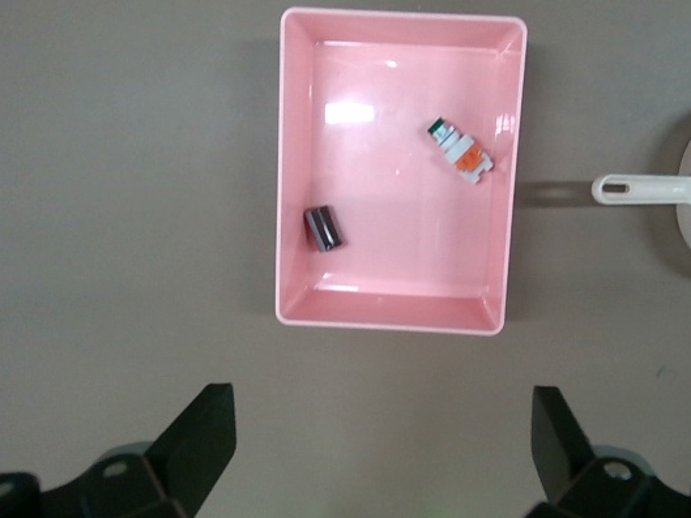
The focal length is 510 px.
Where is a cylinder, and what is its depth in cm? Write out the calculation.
Pixel: (323, 227)
Edge pixels: (313, 207), (333, 248)
Apparent span = √((333 − 313)² + (248 − 207)²) = 46 px
Physical span ≈ 5.3 cm
Depth = focal length × physical span / apparent span = 510 × 5.3 / 46 = 58.8 cm
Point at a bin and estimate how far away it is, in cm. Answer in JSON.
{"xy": [385, 265], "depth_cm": 62.2}
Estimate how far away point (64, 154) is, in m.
0.604
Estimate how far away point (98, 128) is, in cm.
60.0
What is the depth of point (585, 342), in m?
0.638
